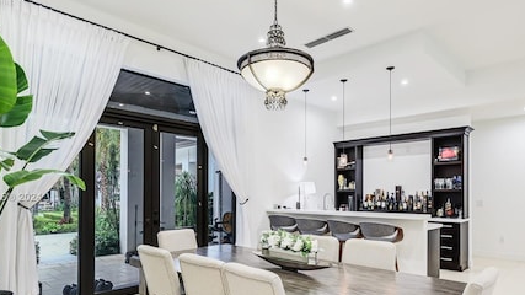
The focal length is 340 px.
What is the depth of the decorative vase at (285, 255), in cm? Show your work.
Opposite edges: (268, 251), (307, 258)
Actual span ~ 31.4 cm
Apparent span = sqrt((307 - 268)**2 + (258 - 251)**2) = 40 px
Depth = focal length * actual span / apparent span = 340 * 31.4 / 40 = 266.9 cm
